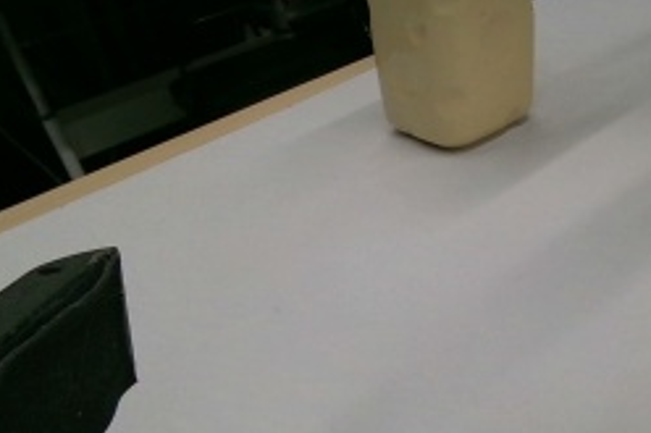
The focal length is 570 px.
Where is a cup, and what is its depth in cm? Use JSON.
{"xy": [452, 11], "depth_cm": 31.7}
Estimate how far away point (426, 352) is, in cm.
23.3
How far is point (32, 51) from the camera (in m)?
1.407
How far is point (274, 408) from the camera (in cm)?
22.2
